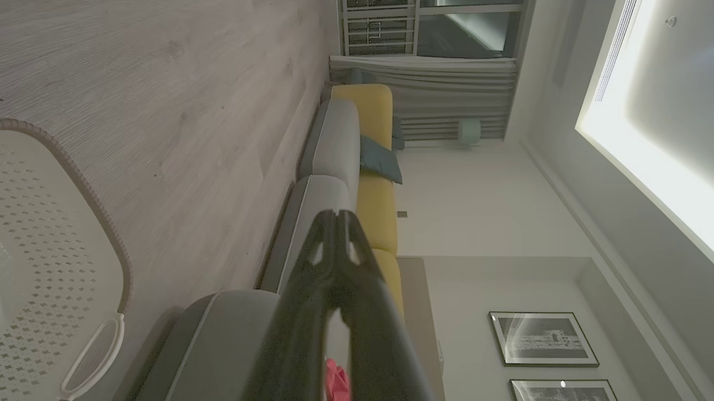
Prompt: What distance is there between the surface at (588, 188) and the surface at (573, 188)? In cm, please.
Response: 22

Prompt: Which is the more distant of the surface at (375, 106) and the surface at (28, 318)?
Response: surface at (375, 106)

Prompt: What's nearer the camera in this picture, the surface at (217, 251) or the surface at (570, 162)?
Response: surface at (217, 251)

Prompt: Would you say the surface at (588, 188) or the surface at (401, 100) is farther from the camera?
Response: surface at (401, 100)

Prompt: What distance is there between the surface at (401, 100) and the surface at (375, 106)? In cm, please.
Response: 108

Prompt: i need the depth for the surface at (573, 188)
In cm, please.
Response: 379

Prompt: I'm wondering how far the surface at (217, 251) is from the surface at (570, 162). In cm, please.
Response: 399

